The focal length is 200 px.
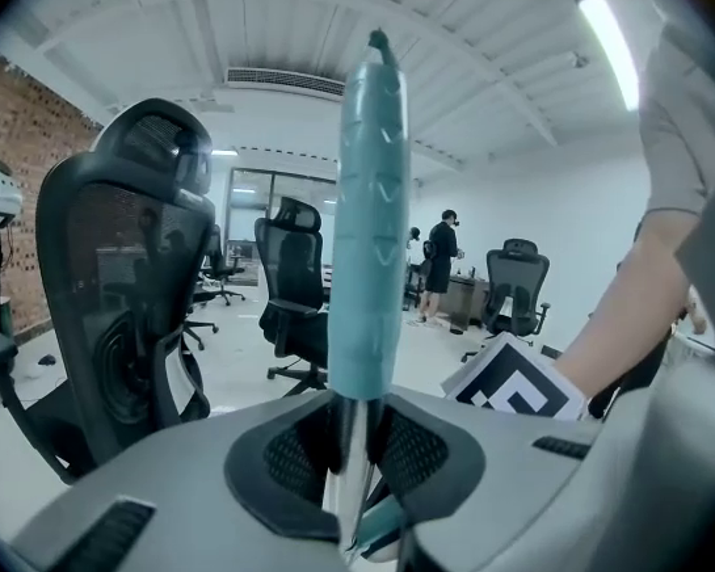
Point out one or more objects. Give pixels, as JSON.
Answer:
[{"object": "long handle", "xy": [369, 218]}]

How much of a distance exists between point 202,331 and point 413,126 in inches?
151.77

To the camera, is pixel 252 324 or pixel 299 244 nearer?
pixel 299 244

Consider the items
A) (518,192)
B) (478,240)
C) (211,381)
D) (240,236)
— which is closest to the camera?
(211,381)

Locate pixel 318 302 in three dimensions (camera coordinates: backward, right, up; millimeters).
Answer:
(-1246, -251, -105)

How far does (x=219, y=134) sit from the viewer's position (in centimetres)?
253.4

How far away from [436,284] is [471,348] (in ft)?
3.186

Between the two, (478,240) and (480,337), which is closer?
(480,337)

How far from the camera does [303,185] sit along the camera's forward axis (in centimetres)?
419.7

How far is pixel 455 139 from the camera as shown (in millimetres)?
2633

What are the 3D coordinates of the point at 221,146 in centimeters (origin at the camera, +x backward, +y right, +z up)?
(-297.7, -268.3, 281.5)

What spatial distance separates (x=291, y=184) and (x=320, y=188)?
26.52 inches

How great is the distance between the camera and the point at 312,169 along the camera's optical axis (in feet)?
12.884

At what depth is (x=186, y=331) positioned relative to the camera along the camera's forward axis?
55.79 inches

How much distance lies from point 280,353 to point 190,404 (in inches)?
18.11

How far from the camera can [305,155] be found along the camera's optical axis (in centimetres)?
368.5

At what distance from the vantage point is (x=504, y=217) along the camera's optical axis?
2735 millimetres

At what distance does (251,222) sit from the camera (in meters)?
3.892
